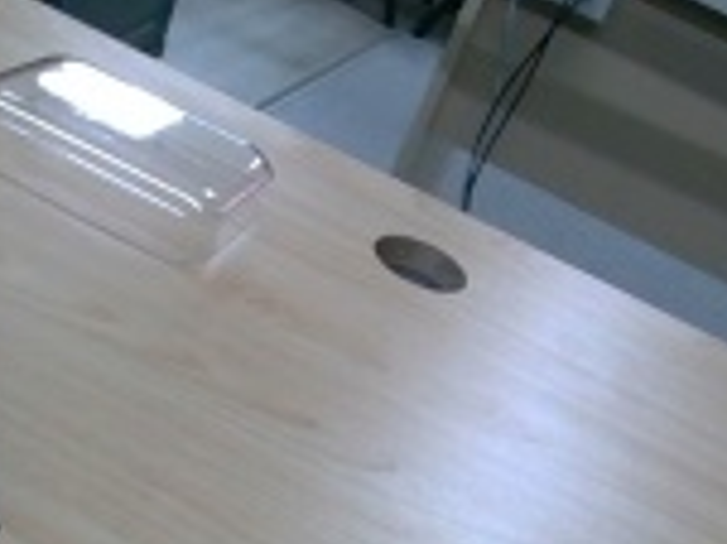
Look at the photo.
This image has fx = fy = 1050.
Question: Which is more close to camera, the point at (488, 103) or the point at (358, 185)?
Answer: point at (358, 185)

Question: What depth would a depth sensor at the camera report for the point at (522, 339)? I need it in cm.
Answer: 48

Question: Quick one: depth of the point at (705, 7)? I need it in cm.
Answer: 152

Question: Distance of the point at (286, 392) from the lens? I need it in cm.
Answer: 38

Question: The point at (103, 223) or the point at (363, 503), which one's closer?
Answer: point at (363, 503)

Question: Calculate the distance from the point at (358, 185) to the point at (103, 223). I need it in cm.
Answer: 17

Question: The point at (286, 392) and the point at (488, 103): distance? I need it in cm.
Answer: 134

